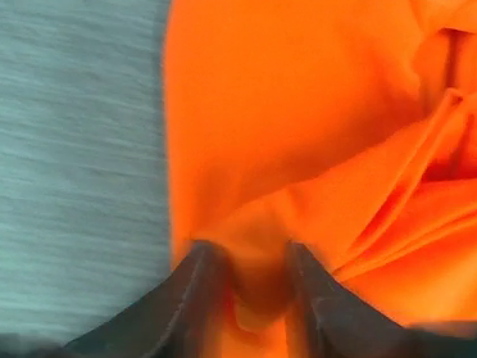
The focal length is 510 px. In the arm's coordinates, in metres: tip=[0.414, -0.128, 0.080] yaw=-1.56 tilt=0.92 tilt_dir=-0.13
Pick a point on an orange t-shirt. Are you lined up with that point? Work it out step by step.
Orange t-shirt: pixel (398, 66)
Where the gripper would land if lowered vertically: (240, 246)
Offset right in the picture ≈ 0.067 m
Offset up in the picture ≈ 0.071 m
Picture right, in the arm's axes = (cos(yaw), sin(yaw)) = (cos(-1.56), sin(-1.56)) = (0.011, -1.000)
Picture up, in the arm's axes = (-sin(yaw), cos(yaw)) = (1.000, 0.011)
Move = offset right * picture right + offset up * picture up = 0.067 * (0.011, -1.000) + 0.071 * (1.000, 0.011) = (0.072, -0.066) m
Target = tip + move = (0.414, -0.128) + (0.072, -0.066) = (0.486, -0.194) m
Distance to move = sqrt(0.072^2 + (-0.066)^2) = 0.098 m
Lined up (within 0.02 m)? 0.098 >= 0.02, so no
